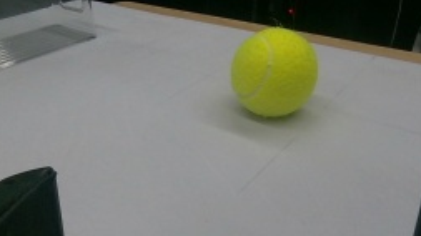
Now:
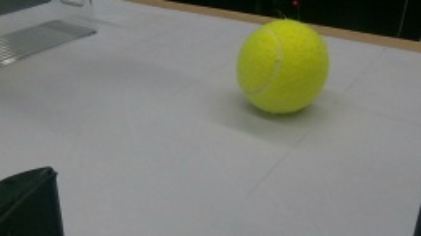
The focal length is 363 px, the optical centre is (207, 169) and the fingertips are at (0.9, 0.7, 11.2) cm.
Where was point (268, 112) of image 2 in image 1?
[260, 115]
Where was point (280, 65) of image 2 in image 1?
[271, 70]
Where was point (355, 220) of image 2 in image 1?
[343, 220]
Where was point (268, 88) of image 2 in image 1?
[260, 92]
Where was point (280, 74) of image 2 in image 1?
[271, 78]
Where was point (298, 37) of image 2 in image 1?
[289, 44]
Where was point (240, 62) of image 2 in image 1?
[234, 67]
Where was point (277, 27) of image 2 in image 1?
[269, 34]
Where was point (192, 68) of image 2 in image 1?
[187, 73]
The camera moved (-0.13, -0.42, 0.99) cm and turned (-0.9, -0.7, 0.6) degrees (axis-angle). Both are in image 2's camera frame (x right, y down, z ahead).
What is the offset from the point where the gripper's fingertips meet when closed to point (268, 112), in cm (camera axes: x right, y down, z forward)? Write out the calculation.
Same point in image 1: (260, 115)
Lens distortion: small
Corrected for the turn = (260, 115) rotated by (0.9, 0.7, -0.6) degrees = (264, 108)
Disparity in x = 264 - 268 = -4 px, too small to triangulate
Estimated depth ~ 26.6 cm
Right of the camera = (x - centre x) * depth / focal length = (268 - 207) * 26.6 / 363 = 4.5 cm
Down from the camera = (y - centre y) * depth / focal length = (112 - 169) * 26.6 / 363 = -4.2 cm
From the fingertips = (right, down, depth) - fingertips = (4.5, -4.2, 26.6) - (0.9, 0.7, 11.2) = (3.6, -4.9, 15.4) cm
Between the fingers? no
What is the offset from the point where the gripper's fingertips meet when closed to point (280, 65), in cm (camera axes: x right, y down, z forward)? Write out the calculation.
Same point in image 1: (271, 70)
Lens distortion: small
Corrected for the turn = (271, 70) rotated by (0.9, 0.7, -0.6) degrees = (275, 63)
Disparity in x = 275 - 280 = -5 px, too small to triangulate
Estimated depth ~ 23.6 cm
Right of the camera = (x - centre x) * depth / focal length = (280 - 207) * 23.6 / 363 = 4.7 cm
Down from the camera = (y - centre y) * depth / focal length = (65 - 169) * 23.6 / 363 = -6.8 cm
From the fingertips = (right, down, depth) - fingertips = (4.7, -6.8, 23.6) - (0.9, 0.7, 11.2) = (3.8, -7.5, 12.4) cm
Between the fingers? no
